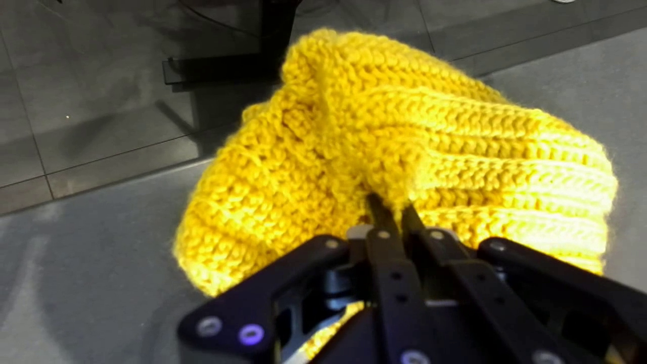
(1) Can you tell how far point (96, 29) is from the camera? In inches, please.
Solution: 40.2 inches
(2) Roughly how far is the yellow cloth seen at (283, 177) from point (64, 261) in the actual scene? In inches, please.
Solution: 4.6 inches
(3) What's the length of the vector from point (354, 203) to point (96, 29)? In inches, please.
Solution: 45.4 inches
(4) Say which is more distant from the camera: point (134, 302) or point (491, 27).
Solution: point (491, 27)
